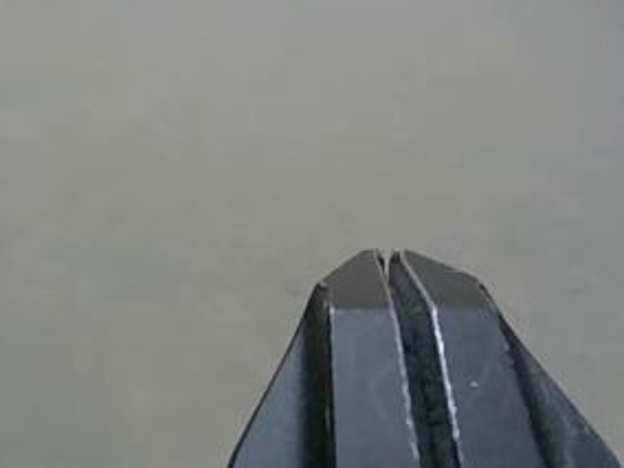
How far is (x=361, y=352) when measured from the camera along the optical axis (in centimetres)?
7.2

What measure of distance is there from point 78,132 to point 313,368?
0.551 feet

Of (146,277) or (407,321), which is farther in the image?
(146,277)

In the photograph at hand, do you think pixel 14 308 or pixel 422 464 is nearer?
pixel 422 464

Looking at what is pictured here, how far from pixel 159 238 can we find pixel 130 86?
0.053 metres

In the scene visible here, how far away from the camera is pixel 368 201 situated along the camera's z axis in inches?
9.84

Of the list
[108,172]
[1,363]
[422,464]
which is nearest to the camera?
[422,464]

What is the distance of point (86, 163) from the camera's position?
0.719 ft

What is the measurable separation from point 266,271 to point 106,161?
0.050 metres

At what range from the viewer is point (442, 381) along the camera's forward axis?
6.9cm

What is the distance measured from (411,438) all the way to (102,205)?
0.527 ft

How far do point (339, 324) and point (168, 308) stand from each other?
13.3 centimetres

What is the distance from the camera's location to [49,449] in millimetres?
170

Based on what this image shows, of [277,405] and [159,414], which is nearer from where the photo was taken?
[277,405]

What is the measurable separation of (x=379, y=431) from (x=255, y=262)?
0.157 m

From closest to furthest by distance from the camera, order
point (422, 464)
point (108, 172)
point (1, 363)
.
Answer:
point (422, 464), point (1, 363), point (108, 172)

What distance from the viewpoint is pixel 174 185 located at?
0.742 ft

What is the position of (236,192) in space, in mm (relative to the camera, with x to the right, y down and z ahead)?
(-20, -11, 233)

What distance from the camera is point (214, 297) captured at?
0.686ft

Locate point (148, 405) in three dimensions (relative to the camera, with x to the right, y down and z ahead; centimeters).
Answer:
(-3.5, 3.6, 18.4)

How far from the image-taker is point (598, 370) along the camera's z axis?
0.781 ft

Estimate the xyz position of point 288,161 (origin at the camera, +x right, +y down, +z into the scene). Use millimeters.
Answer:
(-7, -21, 249)

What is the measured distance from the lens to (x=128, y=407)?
183 mm
